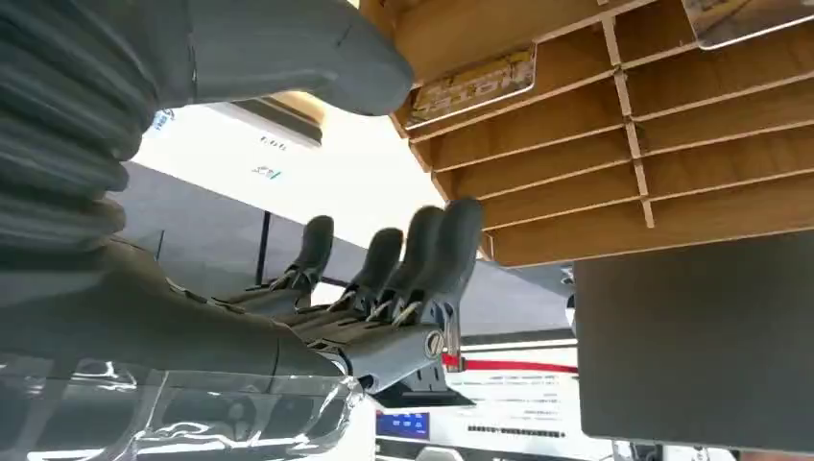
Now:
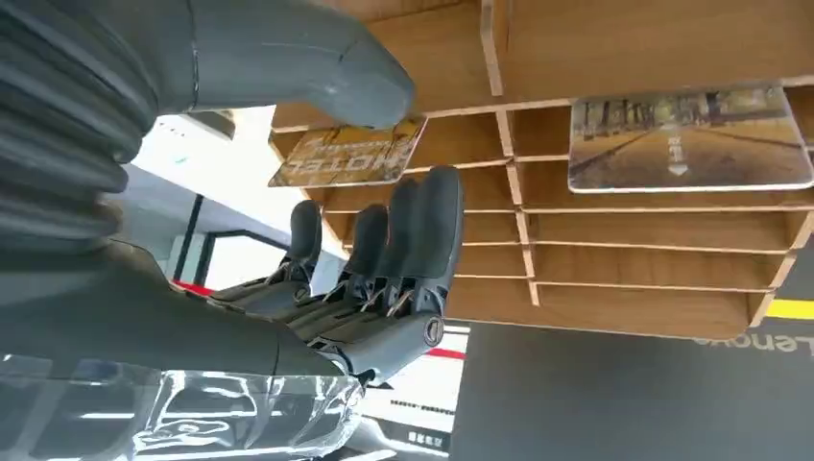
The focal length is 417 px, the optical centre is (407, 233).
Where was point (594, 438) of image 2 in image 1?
[734, 359]
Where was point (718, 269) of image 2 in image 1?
out of view
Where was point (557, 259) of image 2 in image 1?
[666, 173]
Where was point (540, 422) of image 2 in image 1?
[671, 353]
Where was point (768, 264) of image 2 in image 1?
out of view
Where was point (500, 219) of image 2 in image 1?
[604, 140]
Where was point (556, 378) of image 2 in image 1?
[677, 309]
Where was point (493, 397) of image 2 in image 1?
[615, 338]
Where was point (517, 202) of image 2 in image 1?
[627, 112]
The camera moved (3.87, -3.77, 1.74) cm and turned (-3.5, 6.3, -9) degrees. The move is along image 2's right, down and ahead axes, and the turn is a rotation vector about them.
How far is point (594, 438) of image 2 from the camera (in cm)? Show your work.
Same point in image 1: (734, 359)
Lens distortion: small
With the camera's turn undone = (734, 359) rotated by (3.5, -6.3, 9) degrees = (642, 365)
Parallax in y = 365 - 438 = -73 px
Pixels from centre = 365 - 233 = 132 px
Depth = (focal length · move down - pixels from centre · move ahead) / parallax = (417 · (-3.77) - 132 · 1.74) / (-73) = (-1572.09 - 229.68) / (-73) = -1801.77 / (-73) = 24.7 cm
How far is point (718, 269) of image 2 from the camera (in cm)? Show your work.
Same point in image 1: out of view, so can't triangulate
Depth by eye ≈ 17.9 cm
